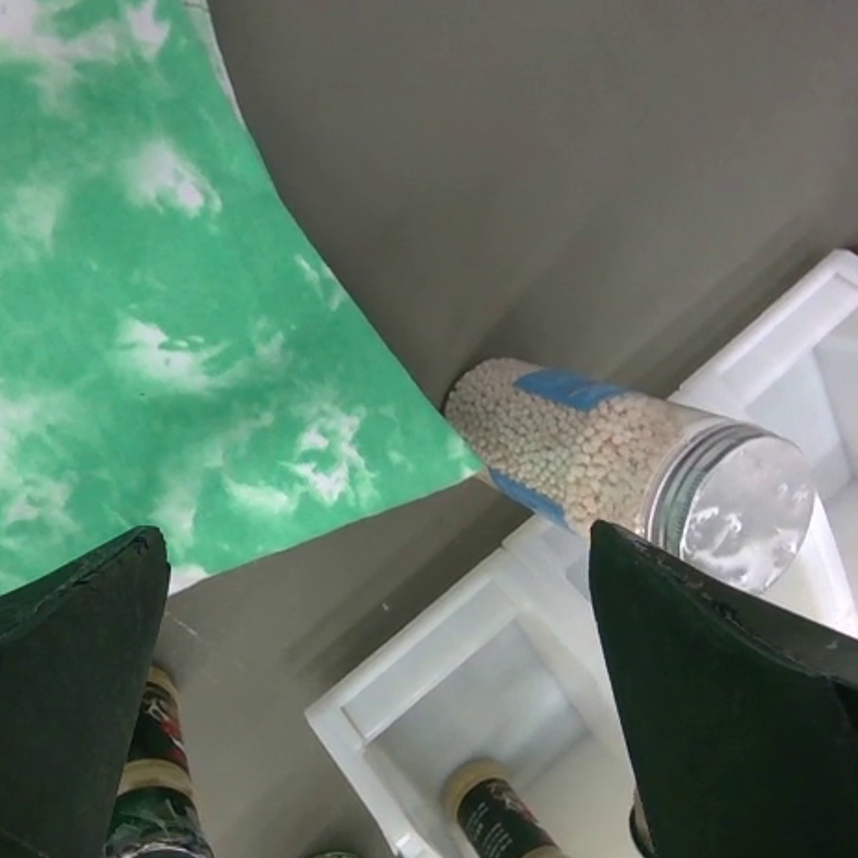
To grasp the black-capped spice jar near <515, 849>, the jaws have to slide right.
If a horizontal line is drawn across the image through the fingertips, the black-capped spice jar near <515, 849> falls below it.
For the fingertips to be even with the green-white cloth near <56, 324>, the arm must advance 10.6 cm.
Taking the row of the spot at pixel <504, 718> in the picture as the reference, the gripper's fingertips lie above it.
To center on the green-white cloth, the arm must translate left.
